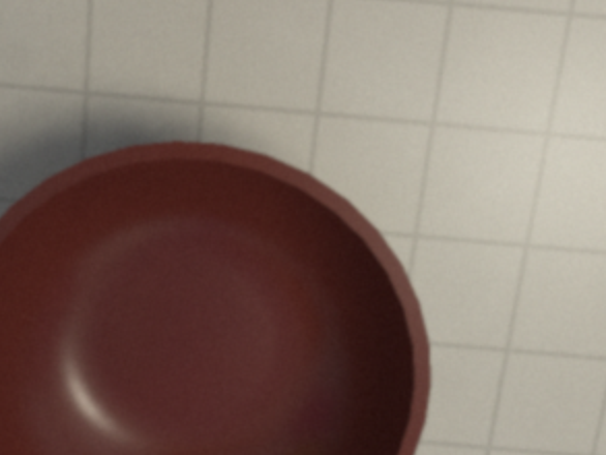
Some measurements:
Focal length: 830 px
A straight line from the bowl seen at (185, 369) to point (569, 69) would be 10 cm long.
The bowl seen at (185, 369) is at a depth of 17 cm.
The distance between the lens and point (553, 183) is 18 cm.
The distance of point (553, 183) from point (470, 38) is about 3 cm.
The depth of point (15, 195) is 17 cm.
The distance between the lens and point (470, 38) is 17 cm.
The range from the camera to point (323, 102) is 17 cm.
